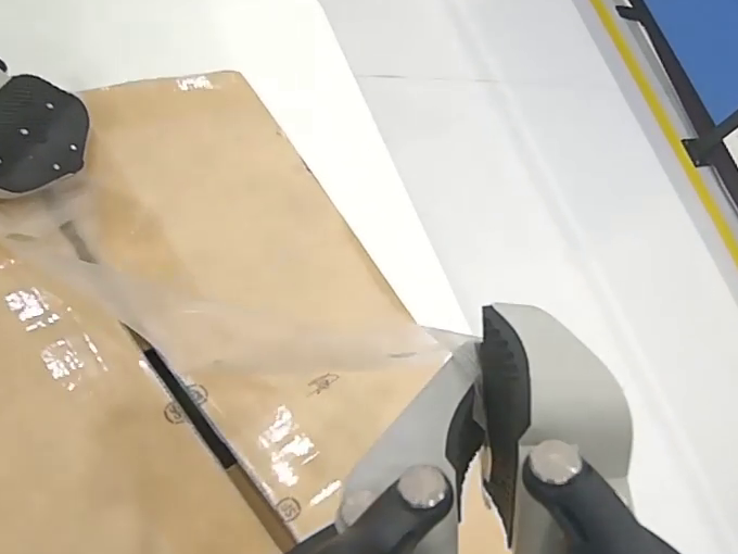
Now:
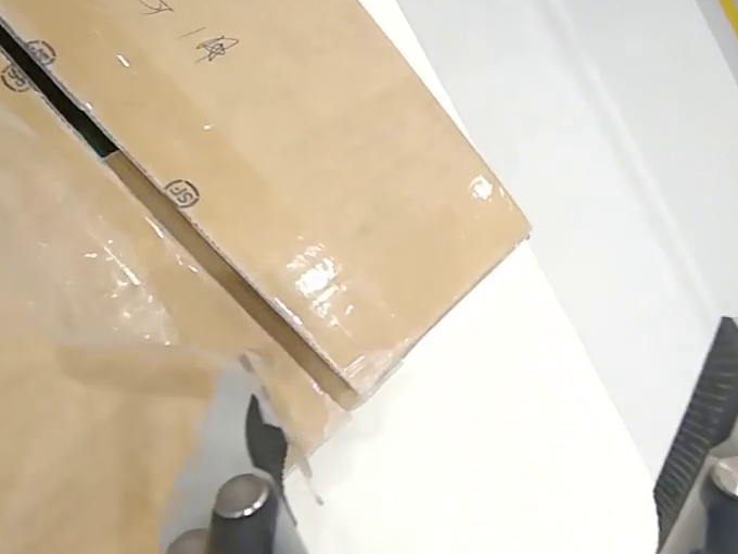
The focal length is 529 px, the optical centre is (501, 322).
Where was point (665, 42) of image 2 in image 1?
[661, 244]
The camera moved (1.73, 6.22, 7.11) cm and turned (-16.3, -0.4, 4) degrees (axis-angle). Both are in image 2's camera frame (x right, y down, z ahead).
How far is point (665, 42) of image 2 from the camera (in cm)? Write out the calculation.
Same point in image 1: (661, 244)
Lens distortion: too large to triangulate
Depth by eye: about 145.3 cm
